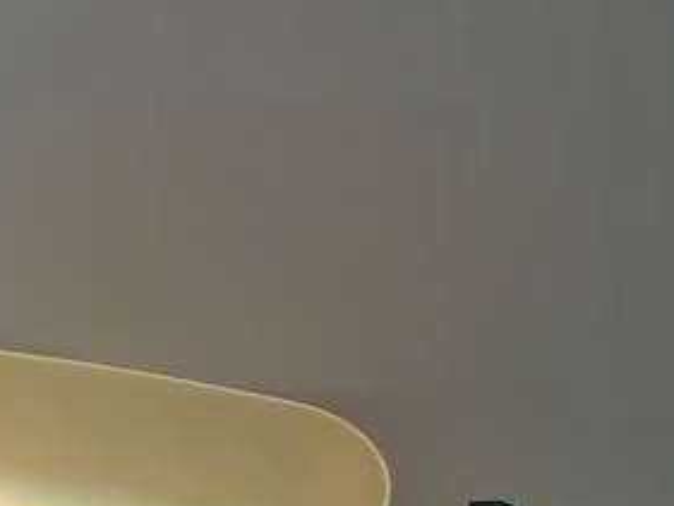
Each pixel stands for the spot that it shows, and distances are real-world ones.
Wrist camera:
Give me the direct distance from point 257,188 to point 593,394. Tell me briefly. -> Point 257,188 and point 593,394 are 15.2 cm apart.
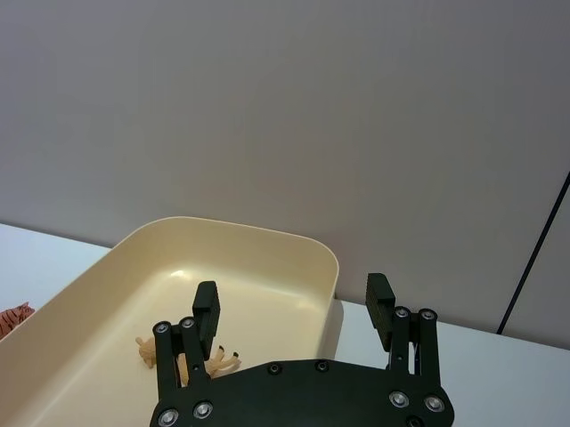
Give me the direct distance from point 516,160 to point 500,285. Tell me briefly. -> Point 516,160 and point 500,285 are 13.9 cm apart.
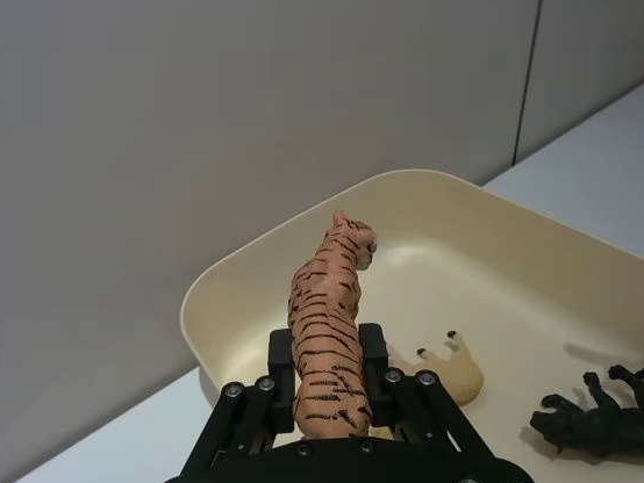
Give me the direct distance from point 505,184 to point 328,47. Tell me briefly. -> Point 505,184 and point 328,47 are 28.9 cm apart.
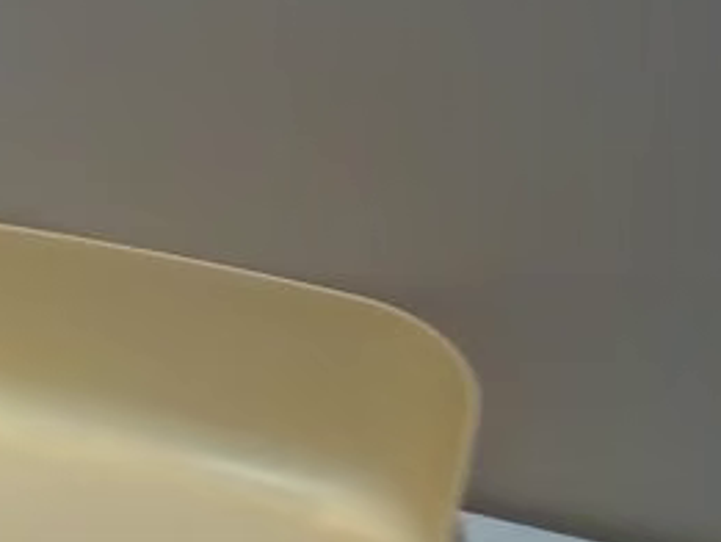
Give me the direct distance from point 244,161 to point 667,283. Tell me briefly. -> Point 244,161 and point 667,283 are 14.4 cm apart.
